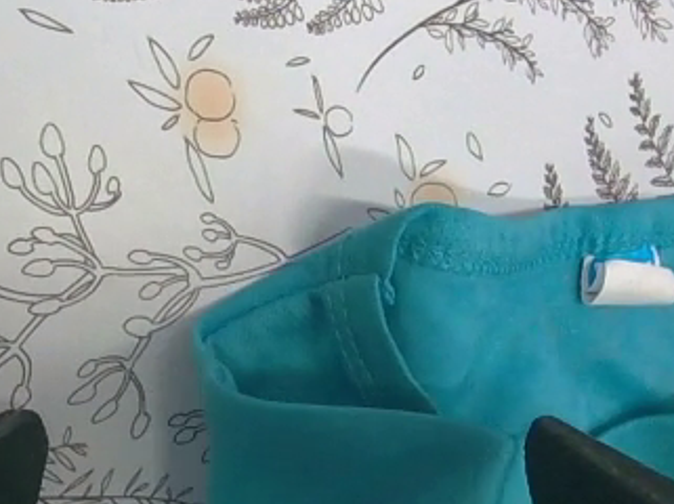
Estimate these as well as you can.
Centering the tool tip on the teal cloth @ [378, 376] calls for a sideways translation of 2 cm to the right.
Centering the tool tip on the small white tag calls for a sideways translation of 9 cm to the right.
Measured along the approach axis, the fingertips are short of the small white tag by 6 cm.
Ignoring sideways offset, the teal cloth is ahead of the fingertips along the gripper's pointing direction by 2 cm.
